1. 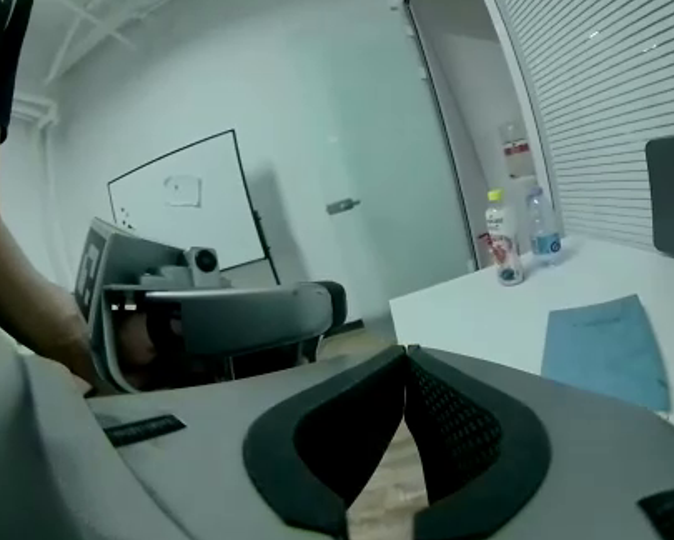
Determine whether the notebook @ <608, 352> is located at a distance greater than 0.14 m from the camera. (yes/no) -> Yes
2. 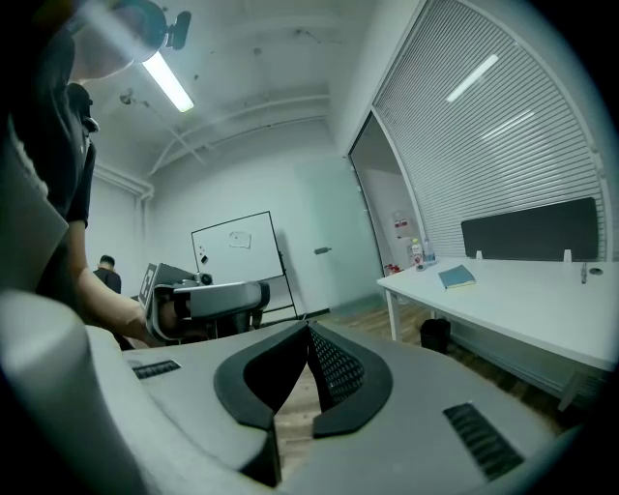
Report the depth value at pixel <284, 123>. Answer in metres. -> Close to 2.06 m.
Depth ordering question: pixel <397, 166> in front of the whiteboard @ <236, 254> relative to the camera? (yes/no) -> No
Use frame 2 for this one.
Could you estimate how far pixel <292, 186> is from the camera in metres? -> Approximately 2.16 m.
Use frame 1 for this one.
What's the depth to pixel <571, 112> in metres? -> Its depth is about 0.39 m.
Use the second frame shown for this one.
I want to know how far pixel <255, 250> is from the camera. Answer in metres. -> Approximately 1.84 m.
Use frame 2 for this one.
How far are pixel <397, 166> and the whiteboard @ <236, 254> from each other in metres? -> It comes to 3.18 m.
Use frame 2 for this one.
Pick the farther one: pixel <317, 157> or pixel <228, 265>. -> Pixel <317, 157> lies farther out.
